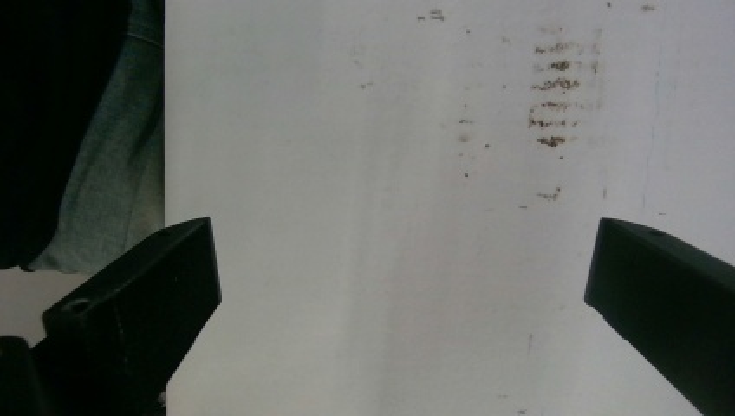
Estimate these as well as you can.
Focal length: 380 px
> How far does the spot at pixel (78,35) lie from the point of view of this shot in millimeters? Just the number.
290
> Does the spot at pixel (439,269) appear closer to the camera than the spot at pixel (167,364) in this picture?
No
> Now find how far the spot at pixel (439,269) is from the spot at pixel (167,364). In millimeters, please. Just the number.
185
> How much distance lies between the spot at pixel (255,196) and the spot at pixel (586,104), point to point in millimeters? Just the number.
210
> The spot at pixel (586,104) is how far from the camera in millimeters? Just the number.
227
> From the camera's point of view, is the spot at pixel (233,118) more than 500 millimetres away?
No
> Range to the spot at pixel (422,49) in millimeters? Just the number.
224
